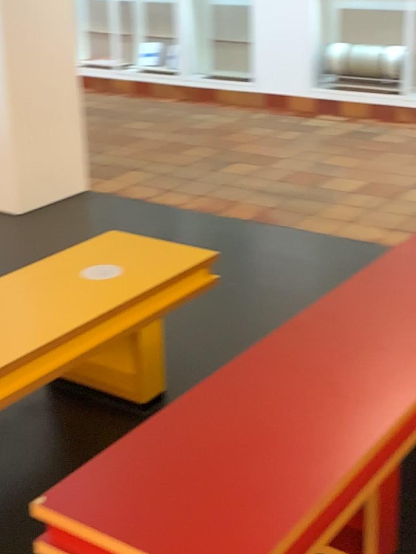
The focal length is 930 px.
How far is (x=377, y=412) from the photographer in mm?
2289

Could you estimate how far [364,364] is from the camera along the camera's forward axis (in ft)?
8.17

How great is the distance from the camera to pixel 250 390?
237 centimetres

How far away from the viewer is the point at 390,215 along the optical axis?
16.2 feet

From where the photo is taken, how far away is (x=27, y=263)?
14.6 feet

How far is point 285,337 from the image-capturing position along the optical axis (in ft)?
8.58

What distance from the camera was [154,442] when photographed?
216cm

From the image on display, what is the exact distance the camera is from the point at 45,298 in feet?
9.62

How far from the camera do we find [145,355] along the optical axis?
3.15m
